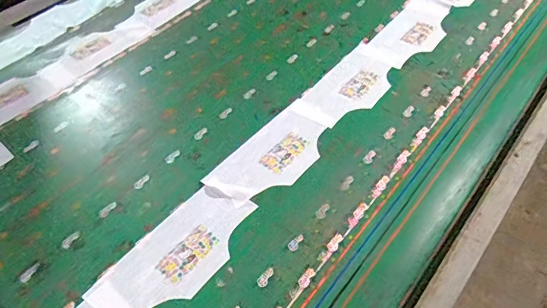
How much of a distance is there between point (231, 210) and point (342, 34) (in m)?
0.55

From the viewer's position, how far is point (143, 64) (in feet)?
3.27

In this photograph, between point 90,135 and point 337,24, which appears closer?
point 90,135

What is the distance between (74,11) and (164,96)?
46.6 centimetres

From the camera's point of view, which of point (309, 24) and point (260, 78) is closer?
point (260, 78)

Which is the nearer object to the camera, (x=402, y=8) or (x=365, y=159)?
(x=365, y=159)

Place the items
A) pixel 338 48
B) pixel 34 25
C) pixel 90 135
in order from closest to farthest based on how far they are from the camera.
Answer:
pixel 90 135
pixel 338 48
pixel 34 25

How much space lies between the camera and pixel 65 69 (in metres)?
1.00

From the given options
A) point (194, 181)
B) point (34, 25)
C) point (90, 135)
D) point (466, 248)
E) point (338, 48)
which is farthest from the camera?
point (34, 25)

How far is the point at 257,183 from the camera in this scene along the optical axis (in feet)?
2.53

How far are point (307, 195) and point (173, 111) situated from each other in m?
0.35

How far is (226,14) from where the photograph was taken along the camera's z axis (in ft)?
3.66

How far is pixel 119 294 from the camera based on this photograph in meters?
0.64

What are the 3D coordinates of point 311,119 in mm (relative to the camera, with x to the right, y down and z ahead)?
(77, -70, 867)

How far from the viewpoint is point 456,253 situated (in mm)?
679

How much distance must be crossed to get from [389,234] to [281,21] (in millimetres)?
630

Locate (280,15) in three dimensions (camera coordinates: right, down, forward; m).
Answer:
(0.019, -0.356, 1.089)

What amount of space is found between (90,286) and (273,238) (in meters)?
0.30

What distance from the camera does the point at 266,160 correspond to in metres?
0.81

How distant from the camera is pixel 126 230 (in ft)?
2.36

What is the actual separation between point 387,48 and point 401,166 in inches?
13.73

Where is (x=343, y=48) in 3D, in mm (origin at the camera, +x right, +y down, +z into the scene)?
(167, -250, 1006)

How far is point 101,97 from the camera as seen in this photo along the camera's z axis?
3.068 feet
